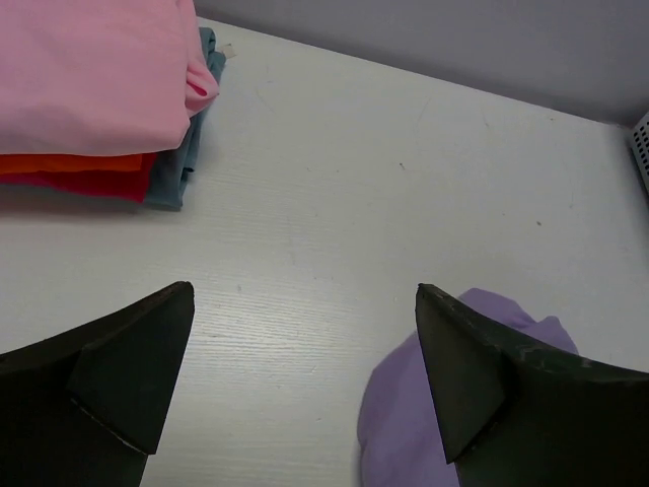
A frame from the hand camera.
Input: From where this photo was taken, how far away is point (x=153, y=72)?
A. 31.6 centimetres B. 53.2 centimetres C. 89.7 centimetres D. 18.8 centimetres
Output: A
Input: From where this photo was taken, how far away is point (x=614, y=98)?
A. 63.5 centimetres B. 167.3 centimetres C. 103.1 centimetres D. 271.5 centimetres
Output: A
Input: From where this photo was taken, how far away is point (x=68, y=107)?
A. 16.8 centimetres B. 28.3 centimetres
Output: B
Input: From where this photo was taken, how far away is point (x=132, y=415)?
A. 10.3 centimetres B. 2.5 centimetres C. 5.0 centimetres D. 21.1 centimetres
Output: A
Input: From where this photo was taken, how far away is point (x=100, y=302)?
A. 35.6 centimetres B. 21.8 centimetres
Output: A
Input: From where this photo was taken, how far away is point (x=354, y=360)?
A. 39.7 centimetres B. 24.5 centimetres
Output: A
